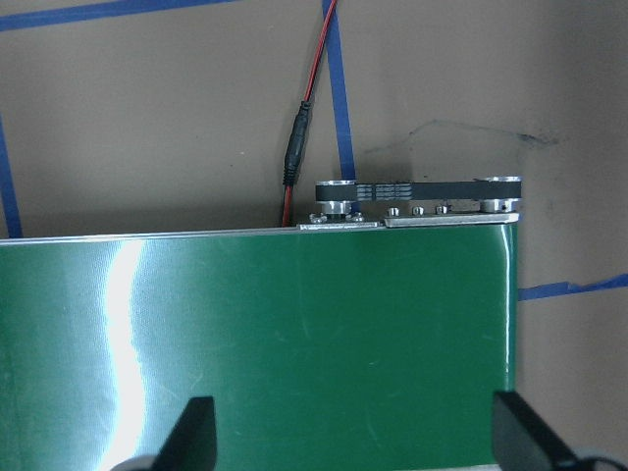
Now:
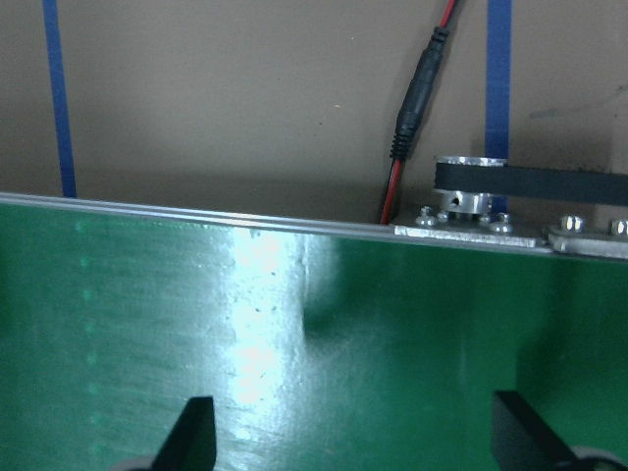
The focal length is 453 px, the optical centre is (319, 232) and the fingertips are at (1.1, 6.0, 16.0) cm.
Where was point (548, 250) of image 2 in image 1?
[383, 227]
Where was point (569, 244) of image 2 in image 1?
[393, 222]
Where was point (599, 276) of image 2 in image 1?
[411, 238]
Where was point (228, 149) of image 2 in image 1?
[159, 188]
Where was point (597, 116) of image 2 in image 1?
[401, 150]
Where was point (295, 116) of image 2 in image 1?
[211, 161]
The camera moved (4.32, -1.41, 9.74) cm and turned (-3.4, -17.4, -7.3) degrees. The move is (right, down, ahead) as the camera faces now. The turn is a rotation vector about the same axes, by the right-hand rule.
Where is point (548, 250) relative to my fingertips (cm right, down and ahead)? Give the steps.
In image 1: (383, 227)
Lens distortion: small
Corrected for the turn = (383, 227) rotated by (3.4, 17.4, 7.3) degrees = (536, 217)
Disparity in y = 217 - 250 = -33 px
Pixels from centre = 217 - 232 = -15 px
Depth = (focal length · move down - pixels from centre · move ahead) / disparity = (453 · (-1.41) - (-15) · 9.74) / (-33) = (-638.73 - (-146.1)) / (-33) = -492.63 / (-33) = 14.9 cm
Right of the camera = (x - centre x) · depth / focal length = (548 - 319) · 14.9 / 453 = 7.5 cm
Down from the camera = (y - centre y) · depth / focal length = (250 - 232) · 14.9 / 453 = 0.6 cm
Offset = (right, down, depth) - fingertips = (7.5, 0.6, 14.9) - (1.1, 6.0, 16.0) = (6.4, -5.4, -1.1) cm
Between the fingers? no
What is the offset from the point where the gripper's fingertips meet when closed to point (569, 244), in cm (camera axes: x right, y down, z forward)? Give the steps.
In image 1: (393, 222)
Lens distortion: small
Corrected for the turn = (393, 222) rotated by (3.4, 17.4, 7.3) degrees = (549, 212)
Disparity in y = 212 - 244 = -32 px
Pixels from centre = 212 - 232 = -20 px
Depth = (focal length · move down - pixels from centre · move ahead) / disparity = (453 · (-1.41) - (-20) · 9.74) / (-32) = (-638.73 - (-194.8)) / (-32) = -443.93 / (-32) = 13.9 cm
Right of the camera = (x - centre x) · depth / focal length = (569 - 319) · 13.9 / 453 = 7.7 cm
Down from the camera = (y - centre y) · depth / focal length = (244 - 232) · 13.9 / 453 = 0.4 cm
Offset = (right, down, depth) - fingertips = (7.7, 0.4, 13.9) - (1.1, 6.0, 16.0) = (6.6, -5.6, -2.1) cm
Between the fingers? no
